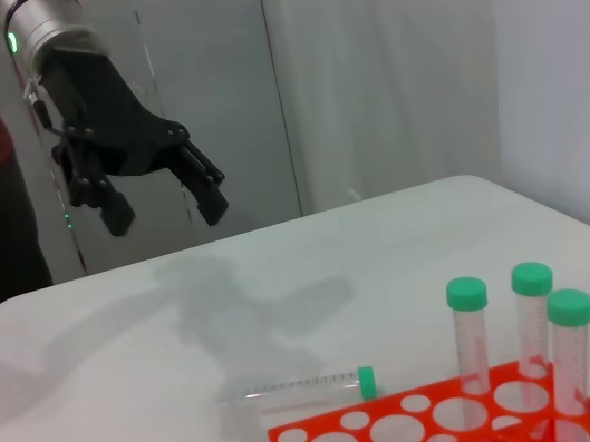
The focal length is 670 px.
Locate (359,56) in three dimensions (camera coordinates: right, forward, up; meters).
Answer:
(0.119, 1.238, 0.303)

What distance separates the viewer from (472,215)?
2.682ft

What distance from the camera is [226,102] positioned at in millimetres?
1694

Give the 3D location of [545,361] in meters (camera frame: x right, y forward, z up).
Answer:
(0.147, 0.400, -0.082)

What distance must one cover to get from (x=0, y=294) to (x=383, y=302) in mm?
895

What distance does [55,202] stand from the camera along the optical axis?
1.79 metres

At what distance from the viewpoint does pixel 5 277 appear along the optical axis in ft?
4.15

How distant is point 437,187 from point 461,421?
540mm

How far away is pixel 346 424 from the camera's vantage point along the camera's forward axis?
418mm

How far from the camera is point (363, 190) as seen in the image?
1.42 m

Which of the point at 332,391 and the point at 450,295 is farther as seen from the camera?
the point at 332,391

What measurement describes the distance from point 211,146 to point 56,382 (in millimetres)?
1177

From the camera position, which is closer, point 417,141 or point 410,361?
point 410,361

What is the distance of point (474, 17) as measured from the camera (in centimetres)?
88.3

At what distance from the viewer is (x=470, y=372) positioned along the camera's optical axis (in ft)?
1.31

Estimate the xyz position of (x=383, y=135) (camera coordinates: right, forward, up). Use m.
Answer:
(0.163, 1.246, 0.159)

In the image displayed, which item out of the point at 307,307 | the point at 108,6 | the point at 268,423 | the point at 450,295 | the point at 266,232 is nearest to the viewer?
the point at 450,295

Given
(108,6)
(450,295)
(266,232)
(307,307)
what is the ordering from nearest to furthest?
(450,295), (307,307), (266,232), (108,6)

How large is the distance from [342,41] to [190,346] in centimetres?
82.4

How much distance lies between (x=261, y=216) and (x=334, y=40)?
2.132ft

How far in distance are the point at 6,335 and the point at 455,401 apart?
48.5cm

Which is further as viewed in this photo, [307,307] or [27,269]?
[27,269]

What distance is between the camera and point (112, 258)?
1.85m
